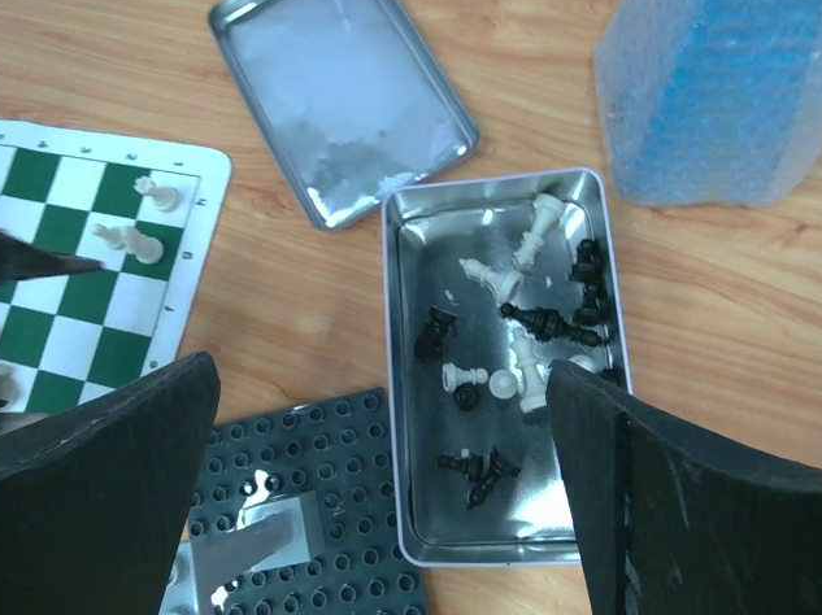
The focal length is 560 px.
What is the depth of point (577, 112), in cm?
34.5
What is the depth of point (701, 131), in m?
0.26
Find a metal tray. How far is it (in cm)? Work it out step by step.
Location: (368, 125)
Edge pixels: (260, 127), (419, 36)
Apparent size = sqrt((419 - 260)^2 + (127 - 36)^2) = 183 px
Real size: about 12.2 cm
Distance = focal length * real size / apparent size = 560 * 12.2 / 183 = 37.3 cm
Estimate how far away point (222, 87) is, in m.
0.39
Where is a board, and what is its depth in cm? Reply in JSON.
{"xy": [34, 179], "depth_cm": 39.5}
